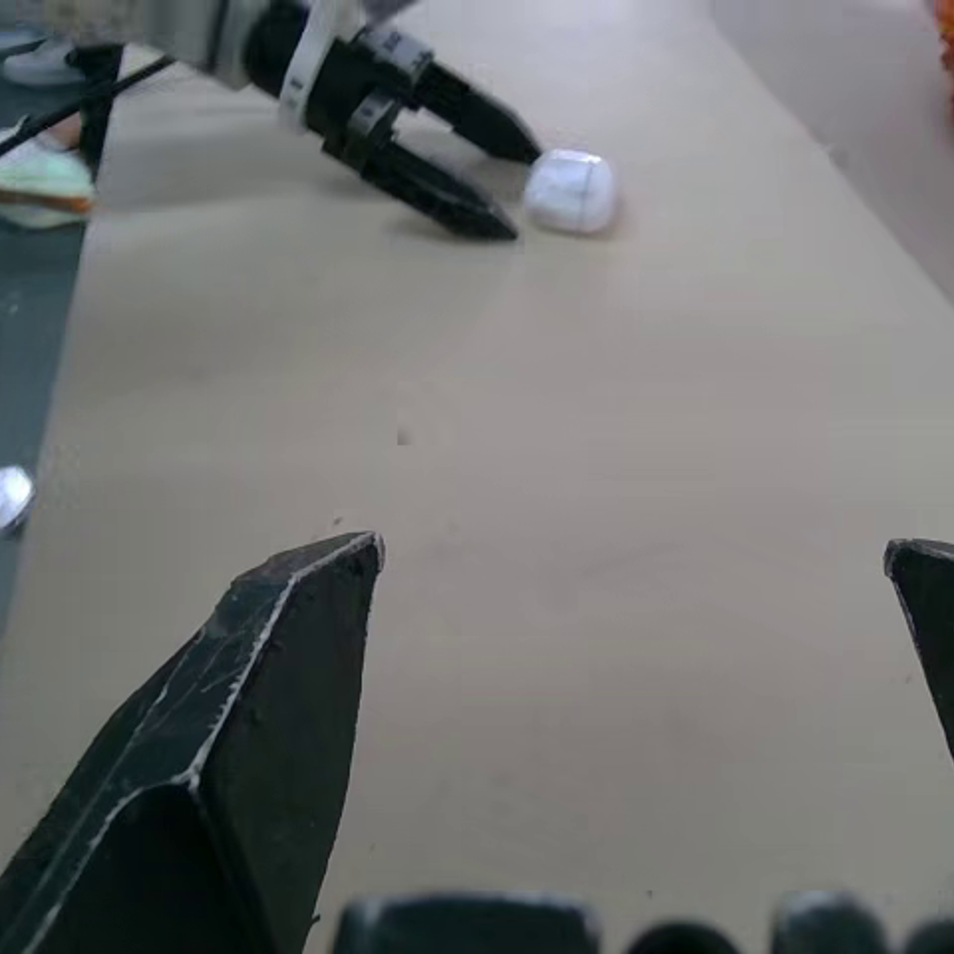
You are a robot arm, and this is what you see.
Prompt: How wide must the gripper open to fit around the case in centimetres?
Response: 4.4 centimetres

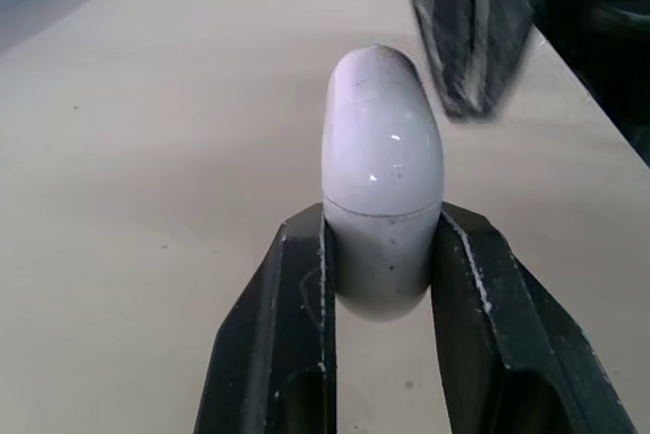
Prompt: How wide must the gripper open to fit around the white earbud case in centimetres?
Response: 1.9 centimetres

